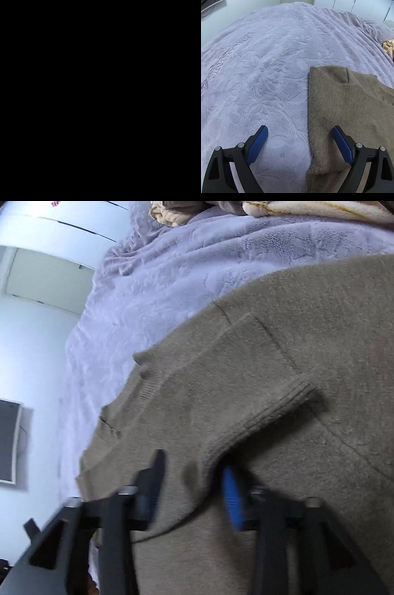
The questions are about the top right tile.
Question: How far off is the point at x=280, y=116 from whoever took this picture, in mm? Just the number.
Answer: 126

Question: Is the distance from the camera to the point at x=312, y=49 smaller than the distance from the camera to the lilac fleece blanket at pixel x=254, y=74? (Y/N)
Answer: N

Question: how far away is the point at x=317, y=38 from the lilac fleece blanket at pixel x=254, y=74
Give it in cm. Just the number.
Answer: 19.4

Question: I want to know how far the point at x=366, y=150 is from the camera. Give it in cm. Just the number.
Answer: 5.4

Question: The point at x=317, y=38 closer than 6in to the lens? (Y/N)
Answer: N

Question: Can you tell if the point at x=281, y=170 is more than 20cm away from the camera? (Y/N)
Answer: N

